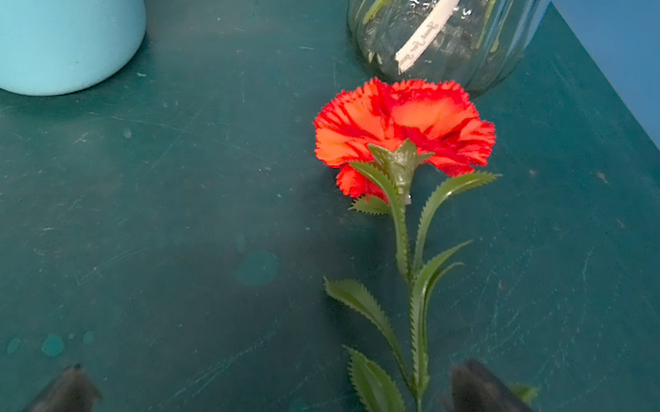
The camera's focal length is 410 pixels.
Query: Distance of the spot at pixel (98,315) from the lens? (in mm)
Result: 160mm.
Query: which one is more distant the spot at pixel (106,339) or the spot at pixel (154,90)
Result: The spot at pixel (154,90).
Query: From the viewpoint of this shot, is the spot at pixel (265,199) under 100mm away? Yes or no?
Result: No.
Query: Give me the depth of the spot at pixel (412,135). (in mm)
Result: 179mm.
